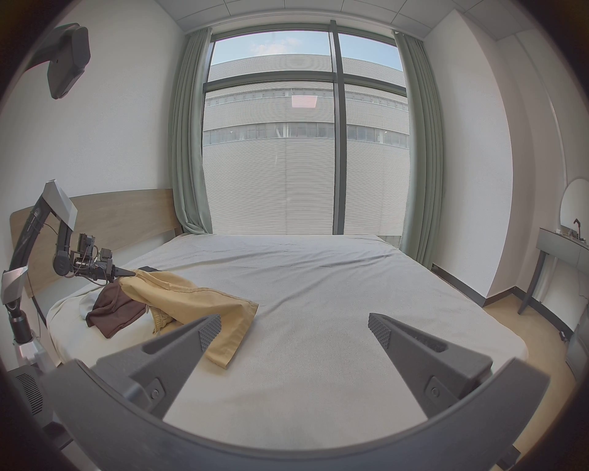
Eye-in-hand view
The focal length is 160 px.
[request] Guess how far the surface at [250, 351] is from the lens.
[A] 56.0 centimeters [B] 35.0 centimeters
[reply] B
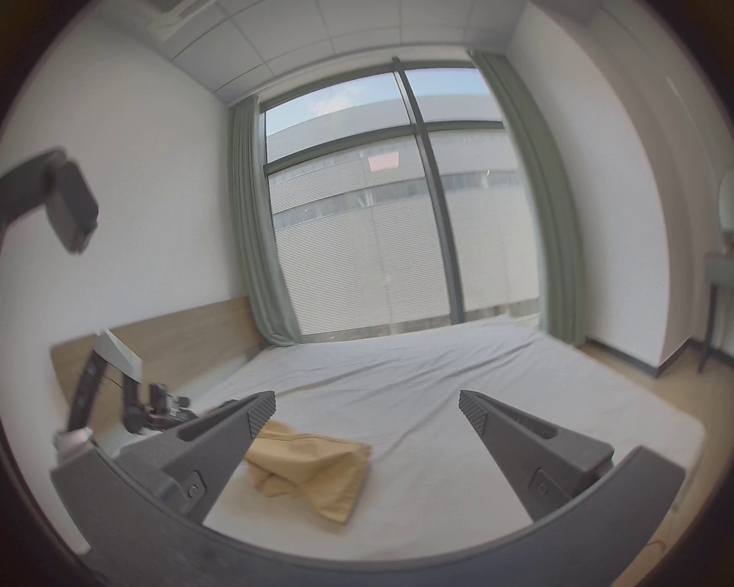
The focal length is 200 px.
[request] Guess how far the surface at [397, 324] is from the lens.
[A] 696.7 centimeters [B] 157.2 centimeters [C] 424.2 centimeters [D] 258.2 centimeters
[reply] B
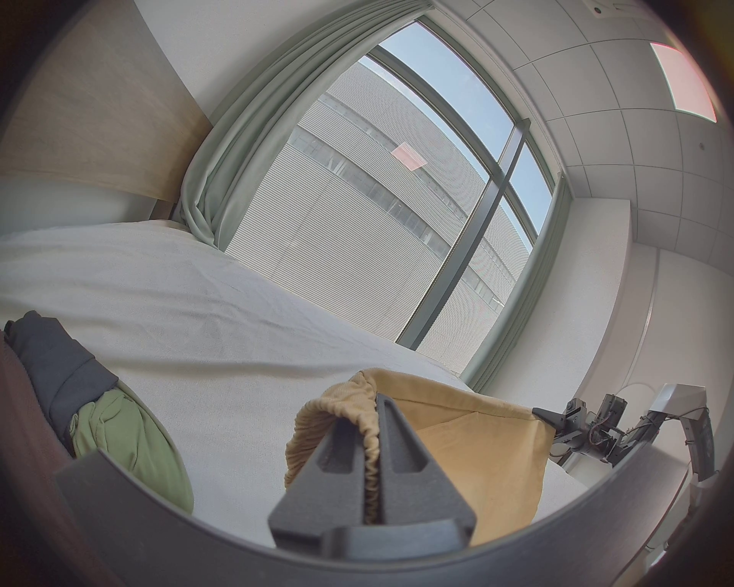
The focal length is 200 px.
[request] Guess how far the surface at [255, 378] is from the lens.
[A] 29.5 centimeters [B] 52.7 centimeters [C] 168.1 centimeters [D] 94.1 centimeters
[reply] A
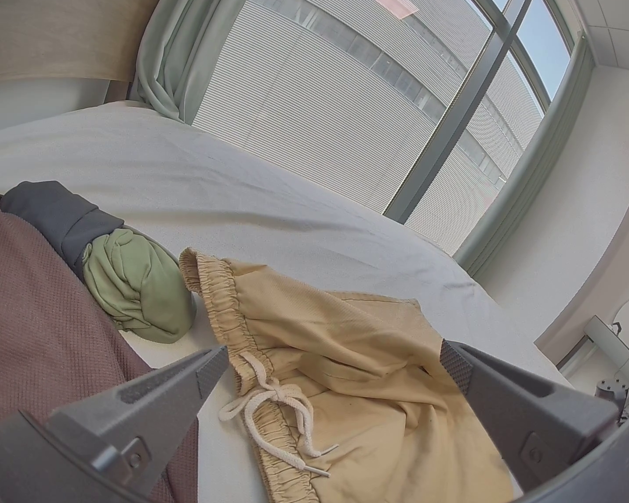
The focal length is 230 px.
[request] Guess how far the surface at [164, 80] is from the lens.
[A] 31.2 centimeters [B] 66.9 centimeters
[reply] B
